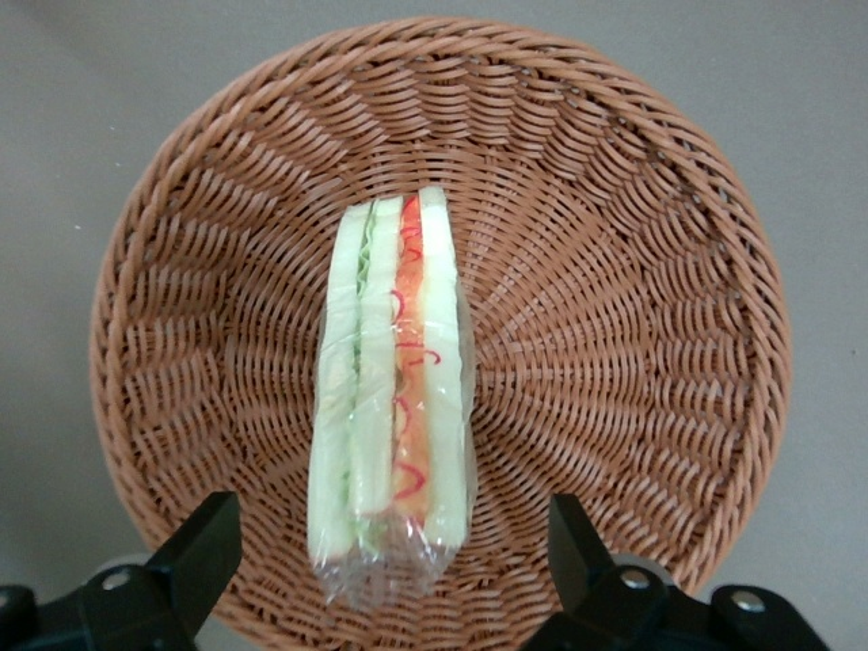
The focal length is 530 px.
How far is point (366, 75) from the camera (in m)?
0.21
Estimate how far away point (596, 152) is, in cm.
22.4
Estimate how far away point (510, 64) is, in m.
0.20
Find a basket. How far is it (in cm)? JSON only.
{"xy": [651, 271], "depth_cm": 24.9}
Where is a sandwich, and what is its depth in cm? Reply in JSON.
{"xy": [395, 393], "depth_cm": 17.0}
